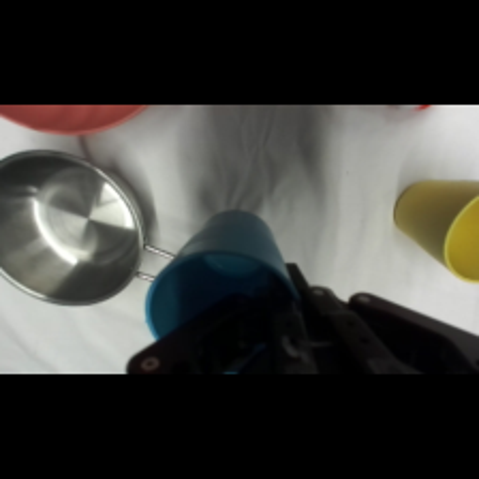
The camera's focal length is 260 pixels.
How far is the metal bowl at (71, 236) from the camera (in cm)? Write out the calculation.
Physical size ≈ 13.0 cm
Edge pixels: (85, 163), (85, 304)
Size in pixels = 304 - 163 = 141 px
Depth = focal length × physical size / size in pixels = 260 × 13.0 / 141 = 24.0 cm
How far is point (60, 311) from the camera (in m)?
0.297
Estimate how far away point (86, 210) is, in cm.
25.6
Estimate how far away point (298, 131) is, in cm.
23.8
